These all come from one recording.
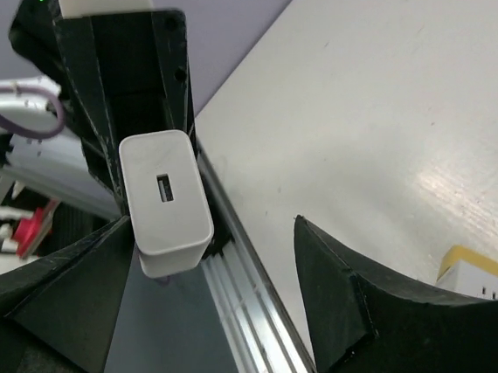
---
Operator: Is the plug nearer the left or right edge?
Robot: Left
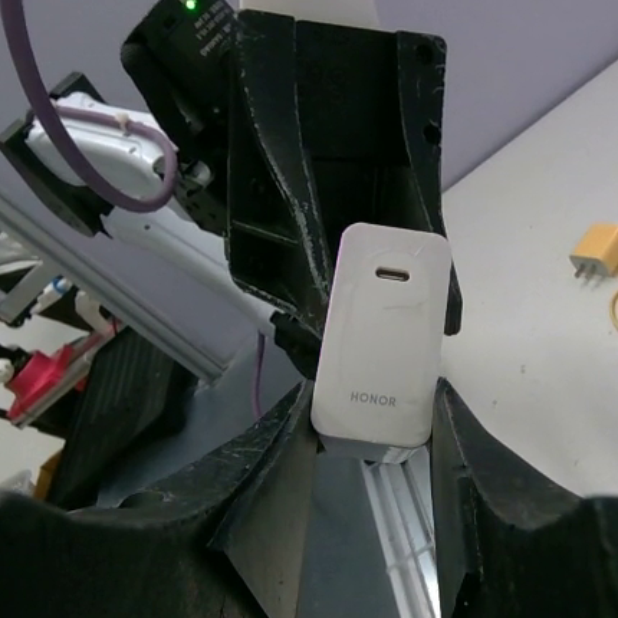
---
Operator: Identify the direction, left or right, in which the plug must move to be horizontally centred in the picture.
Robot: Left
